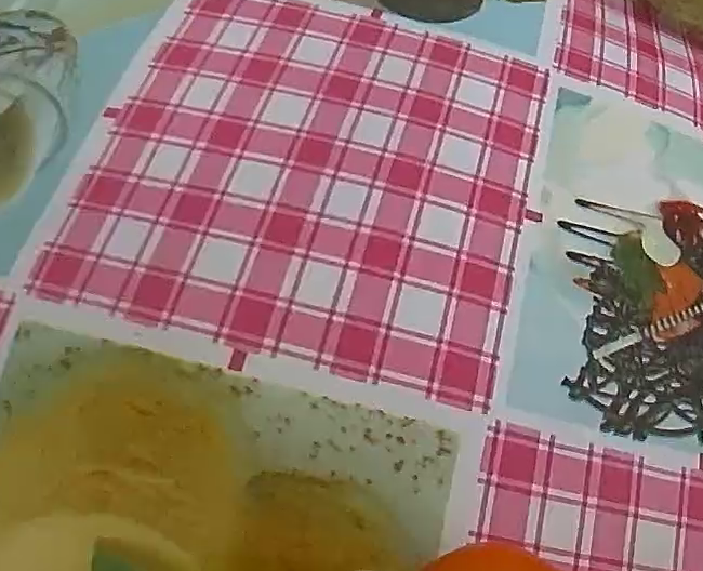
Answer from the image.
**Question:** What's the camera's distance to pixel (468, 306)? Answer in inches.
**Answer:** I'd say 7 in.

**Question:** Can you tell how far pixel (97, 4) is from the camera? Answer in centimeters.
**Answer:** That's 21 cm.

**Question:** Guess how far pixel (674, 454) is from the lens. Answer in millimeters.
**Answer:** Its depth is about 153 mm.

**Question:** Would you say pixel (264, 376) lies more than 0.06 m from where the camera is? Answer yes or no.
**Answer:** Yes.

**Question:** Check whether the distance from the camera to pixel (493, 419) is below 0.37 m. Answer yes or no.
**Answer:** Yes.

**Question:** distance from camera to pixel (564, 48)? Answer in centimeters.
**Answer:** Its depth is about 22 cm.

